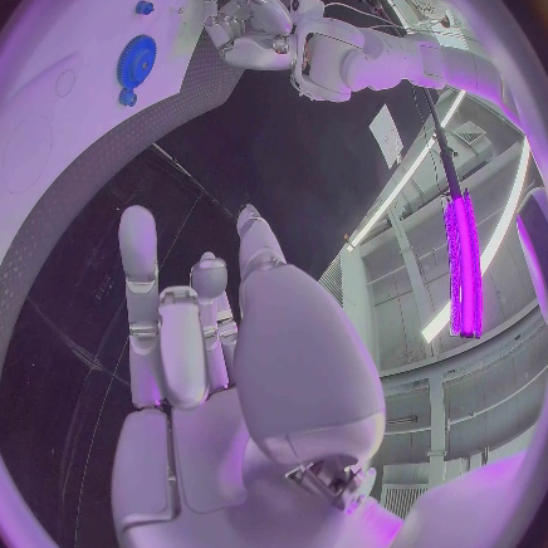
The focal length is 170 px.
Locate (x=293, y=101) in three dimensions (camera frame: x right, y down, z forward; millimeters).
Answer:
(116, -722, 717)

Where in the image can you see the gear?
(135, 62)

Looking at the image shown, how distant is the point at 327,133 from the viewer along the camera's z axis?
0.812m

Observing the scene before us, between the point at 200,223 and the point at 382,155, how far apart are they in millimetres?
1170

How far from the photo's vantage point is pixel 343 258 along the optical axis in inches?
89.75

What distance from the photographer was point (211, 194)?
0.883m

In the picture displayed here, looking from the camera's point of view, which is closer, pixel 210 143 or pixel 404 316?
pixel 210 143

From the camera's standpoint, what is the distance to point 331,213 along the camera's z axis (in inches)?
40.35

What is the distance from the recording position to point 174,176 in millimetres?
759

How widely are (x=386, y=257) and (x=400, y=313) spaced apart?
34.64 inches

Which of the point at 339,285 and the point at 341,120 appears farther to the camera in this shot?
the point at 339,285

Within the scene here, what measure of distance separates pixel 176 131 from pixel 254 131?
1.361ft

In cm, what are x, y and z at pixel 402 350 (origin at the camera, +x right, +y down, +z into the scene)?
(190.8, 85.5, 199.2)

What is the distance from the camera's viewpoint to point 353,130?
81.3 centimetres

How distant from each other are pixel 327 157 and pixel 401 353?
239.6 centimetres

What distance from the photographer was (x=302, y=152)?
0.847 meters

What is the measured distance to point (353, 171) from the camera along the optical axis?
0.922 meters

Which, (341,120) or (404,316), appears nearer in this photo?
(341,120)
